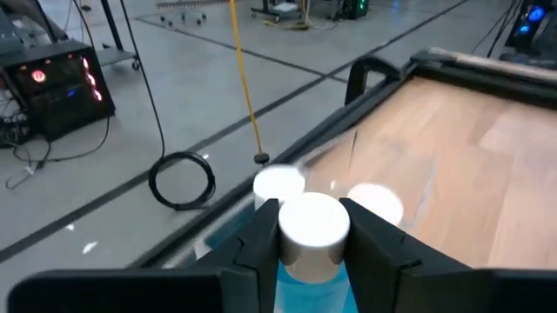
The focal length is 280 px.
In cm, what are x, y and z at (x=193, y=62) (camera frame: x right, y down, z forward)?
(-88.7, -99.0, 285.8)

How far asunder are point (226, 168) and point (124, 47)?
239.9 cm

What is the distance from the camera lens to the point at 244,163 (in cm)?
160.9

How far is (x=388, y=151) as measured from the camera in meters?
0.301

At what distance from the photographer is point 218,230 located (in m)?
0.208

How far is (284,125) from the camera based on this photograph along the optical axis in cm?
192.7

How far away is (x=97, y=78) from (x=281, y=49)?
6.244ft

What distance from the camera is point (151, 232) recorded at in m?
1.236

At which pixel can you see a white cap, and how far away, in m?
(314, 221), 0.086 m

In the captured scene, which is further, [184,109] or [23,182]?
[184,109]

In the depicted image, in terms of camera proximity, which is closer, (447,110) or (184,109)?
(447,110)

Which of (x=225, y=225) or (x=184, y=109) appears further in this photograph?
(x=184, y=109)

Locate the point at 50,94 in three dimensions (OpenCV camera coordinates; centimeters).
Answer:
(-140.5, -39.6, 169.6)

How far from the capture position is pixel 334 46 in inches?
128.50

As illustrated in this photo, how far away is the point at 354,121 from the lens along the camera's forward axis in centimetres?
33.2

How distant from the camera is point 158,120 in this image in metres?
1.845

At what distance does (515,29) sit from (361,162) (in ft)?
12.992

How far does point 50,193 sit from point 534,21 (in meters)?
4.399
